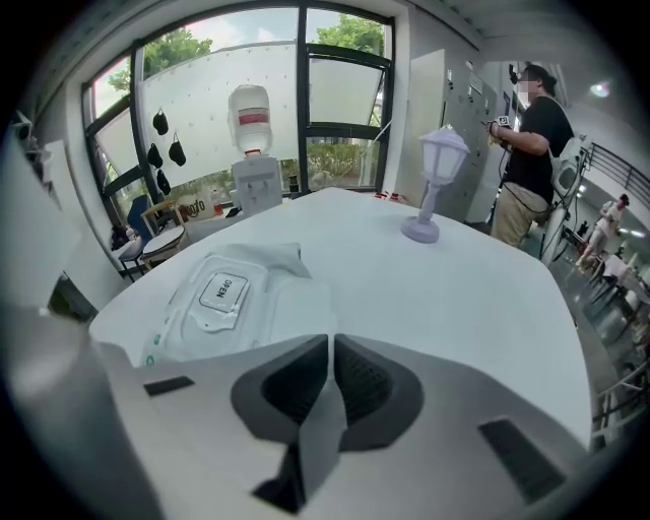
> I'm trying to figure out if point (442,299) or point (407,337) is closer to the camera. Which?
point (407,337)
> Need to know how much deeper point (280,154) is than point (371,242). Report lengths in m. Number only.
1.073
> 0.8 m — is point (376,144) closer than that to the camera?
No.
